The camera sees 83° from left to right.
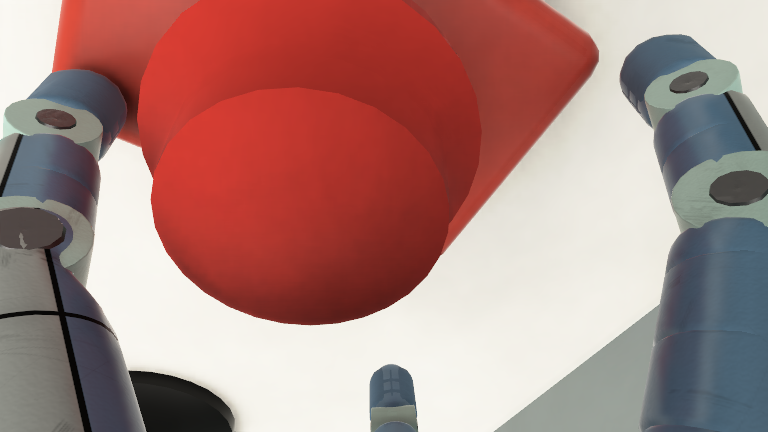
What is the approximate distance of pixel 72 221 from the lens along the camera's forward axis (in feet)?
0.23

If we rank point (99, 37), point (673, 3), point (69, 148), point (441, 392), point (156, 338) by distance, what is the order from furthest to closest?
point (441, 392)
point (156, 338)
point (673, 3)
point (99, 37)
point (69, 148)

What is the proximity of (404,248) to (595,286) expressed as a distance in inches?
8.44

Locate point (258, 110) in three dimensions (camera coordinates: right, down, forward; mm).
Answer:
(-15, -13, 53)

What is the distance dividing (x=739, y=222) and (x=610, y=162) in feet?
0.47

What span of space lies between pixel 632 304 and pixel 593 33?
0.533ft

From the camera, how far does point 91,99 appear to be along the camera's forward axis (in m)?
0.10

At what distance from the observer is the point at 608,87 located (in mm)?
173

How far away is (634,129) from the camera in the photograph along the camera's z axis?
0.18 meters

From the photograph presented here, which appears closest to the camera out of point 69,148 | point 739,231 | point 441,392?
point 739,231

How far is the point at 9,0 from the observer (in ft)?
0.47

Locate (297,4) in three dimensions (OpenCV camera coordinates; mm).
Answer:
(-13, -31, 64)

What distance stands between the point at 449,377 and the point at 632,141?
0.18 metres

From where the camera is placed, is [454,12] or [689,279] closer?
[689,279]

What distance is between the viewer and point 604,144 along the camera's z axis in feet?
0.62

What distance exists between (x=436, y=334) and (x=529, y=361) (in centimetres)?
6.9

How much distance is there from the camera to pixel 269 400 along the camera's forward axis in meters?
0.29

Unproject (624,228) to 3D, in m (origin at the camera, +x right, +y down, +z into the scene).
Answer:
(0.119, 0.006, 0.217)

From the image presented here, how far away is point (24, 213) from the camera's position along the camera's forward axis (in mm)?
67

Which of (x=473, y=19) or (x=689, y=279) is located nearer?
(x=689, y=279)

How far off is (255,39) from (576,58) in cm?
8.9

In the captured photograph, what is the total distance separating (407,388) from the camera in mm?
171

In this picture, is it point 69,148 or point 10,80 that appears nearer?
point 69,148
